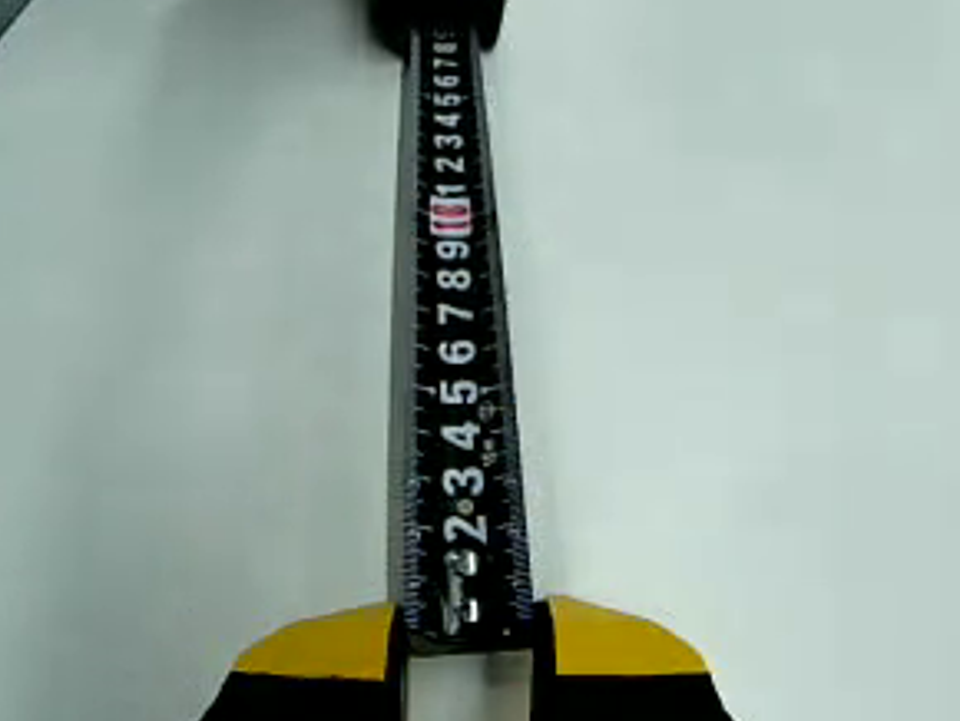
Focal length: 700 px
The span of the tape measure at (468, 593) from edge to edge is 2 cm.
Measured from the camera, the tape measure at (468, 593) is 12 cm away.
